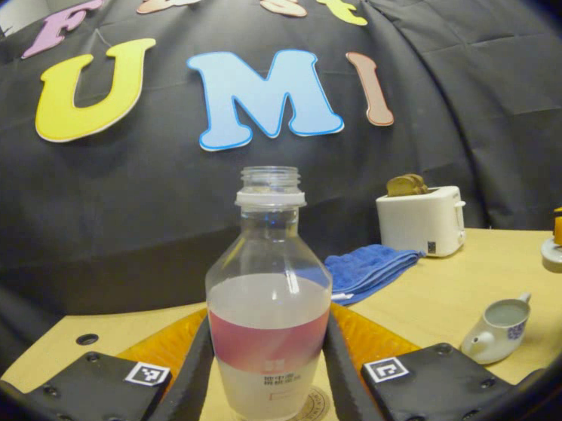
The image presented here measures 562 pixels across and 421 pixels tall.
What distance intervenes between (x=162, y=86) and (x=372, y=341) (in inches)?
24.99

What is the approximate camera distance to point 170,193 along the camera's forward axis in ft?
1.540

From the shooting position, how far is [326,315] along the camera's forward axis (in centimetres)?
10.1

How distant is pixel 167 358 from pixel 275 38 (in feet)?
2.728

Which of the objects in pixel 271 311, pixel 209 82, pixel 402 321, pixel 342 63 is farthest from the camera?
pixel 342 63

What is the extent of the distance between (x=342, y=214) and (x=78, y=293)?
0.709 m

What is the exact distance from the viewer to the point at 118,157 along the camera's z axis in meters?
0.427

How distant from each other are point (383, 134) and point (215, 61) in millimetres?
558

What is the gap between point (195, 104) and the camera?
1.594 ft

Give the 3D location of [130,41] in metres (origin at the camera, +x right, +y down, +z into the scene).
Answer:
(-0.414, -0.543, 0.410)

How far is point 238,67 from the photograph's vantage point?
51.7 centimetres

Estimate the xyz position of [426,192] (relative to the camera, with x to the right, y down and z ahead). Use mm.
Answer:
(377, -48, 540)

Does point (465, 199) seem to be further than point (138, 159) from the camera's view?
Yes

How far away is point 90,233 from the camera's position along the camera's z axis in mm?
403

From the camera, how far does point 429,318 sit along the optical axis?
0.282 meters

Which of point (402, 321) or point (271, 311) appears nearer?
point (271, 311)

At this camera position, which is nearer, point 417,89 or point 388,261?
point 388,261

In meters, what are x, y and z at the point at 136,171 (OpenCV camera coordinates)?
(-0.307, -0.094, 0.443)

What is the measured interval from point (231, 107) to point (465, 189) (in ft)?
3.056

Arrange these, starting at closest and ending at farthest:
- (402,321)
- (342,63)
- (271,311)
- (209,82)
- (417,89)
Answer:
(271,311)
(402,321)
(209,82)
(342,63)
(417,89)

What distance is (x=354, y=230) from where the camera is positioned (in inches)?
24.90

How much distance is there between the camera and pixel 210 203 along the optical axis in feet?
1.641

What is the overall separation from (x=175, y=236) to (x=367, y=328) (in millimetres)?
461
